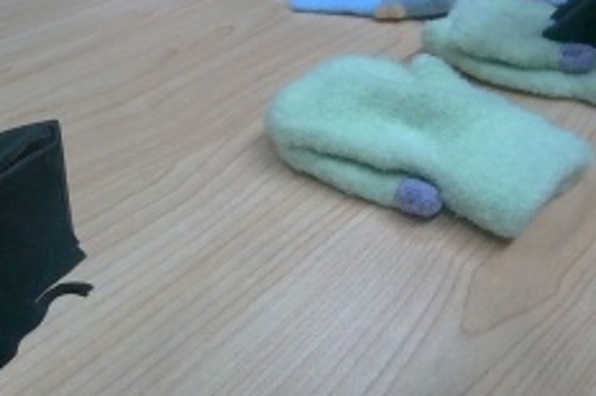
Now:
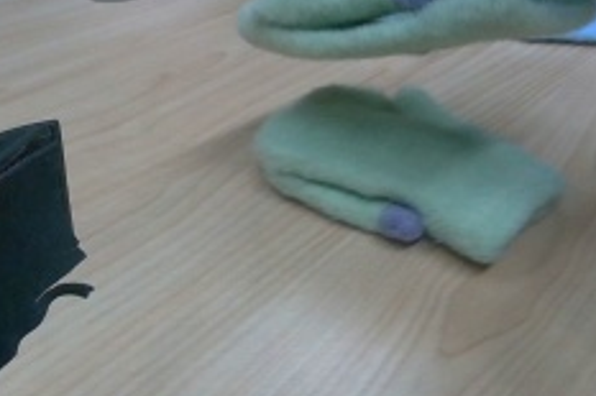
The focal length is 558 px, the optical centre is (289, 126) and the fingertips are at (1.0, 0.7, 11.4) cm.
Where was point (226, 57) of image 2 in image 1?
[235, 31]
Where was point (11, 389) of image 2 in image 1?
[16, 373]
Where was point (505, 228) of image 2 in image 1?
[528, 201]
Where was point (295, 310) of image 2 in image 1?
[309, 288]
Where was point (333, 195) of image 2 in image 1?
[348, 169]
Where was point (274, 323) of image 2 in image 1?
[288, 301]
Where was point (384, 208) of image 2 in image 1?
[402, 182]
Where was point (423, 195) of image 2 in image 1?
[442, 168]
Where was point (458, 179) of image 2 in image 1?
[478, 150]
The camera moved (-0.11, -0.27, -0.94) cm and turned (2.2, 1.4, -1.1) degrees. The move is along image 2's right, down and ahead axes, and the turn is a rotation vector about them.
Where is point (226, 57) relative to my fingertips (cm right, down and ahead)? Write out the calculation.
In image 1: (235, 31)
Lens distortion: small
With the camera's turn undone = (235, 31) rotated by (-2.2, -1.4, 1.1) degrees = (223, 52)
Disparity in y = 52 - 57 = -5 px, too small to triangulate
Depth ~ 35.6 cm
Right of the camera = (x - centre x) * depth / focal length = (226 - 289) * 35.6 / 558 = -4.0 cm
Down from the camera = (y - centre y) * depth / focal length = (57 - 126) * 35.6 / 558 = -4.4 cm
Offset = (right, down, depth) - fingertips = (-4.0, -4.4, 35.6) - (1.0, 0.7, 11.4) = (-5.0, -5.1, 24.2) cm
Between the fingers? no
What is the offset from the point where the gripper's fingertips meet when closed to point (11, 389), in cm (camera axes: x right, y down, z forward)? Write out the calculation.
In image 1: (16, 373)
Lens distortion: small
With the camera's turn undone = (16, 373) rotated by (-2.2, -1.4, 1.1) degrees = (-11, 397)
Disparity in x = -11 - 11 = -22 px
Pixels from centre = -11 - 289 = -300 px
Depth = (focal length * move right - pixels from centre * move ahead) / disparity = (558 * (-0.11) - (-300) * (-0.94)) / (-22) = (-61.38 - 282) / (-22) = -343.38 / (-22) = 15.6 cm
Right of the camera ~ -7.9 cm
Down from the camera ~ 7.5 cm
Offset = (right, down, depth) - fingertips = (-7.9, 7.5, 15.6) - (1.0, 0.7, 11.4) = (-8.9, 6.8, 4.2) cm
Between the fingers? no
